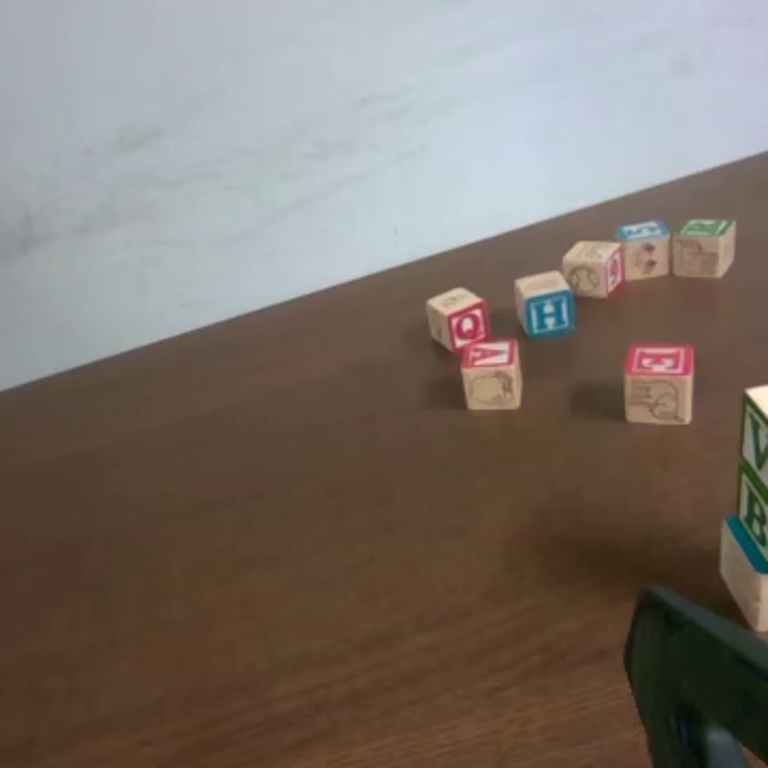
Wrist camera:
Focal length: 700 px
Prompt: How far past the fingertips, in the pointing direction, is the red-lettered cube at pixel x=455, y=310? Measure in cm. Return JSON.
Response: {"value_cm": 36.7}

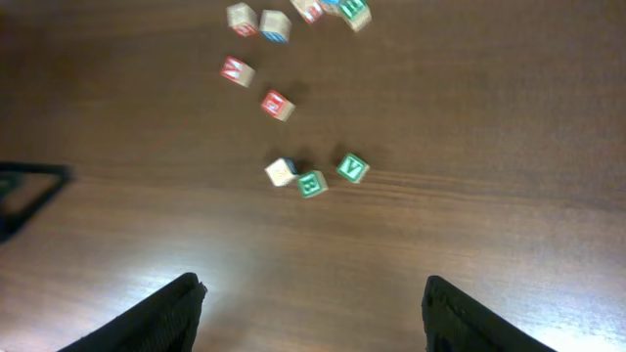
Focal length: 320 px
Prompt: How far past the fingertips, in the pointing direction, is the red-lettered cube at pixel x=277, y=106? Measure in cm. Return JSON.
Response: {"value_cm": 38.5}

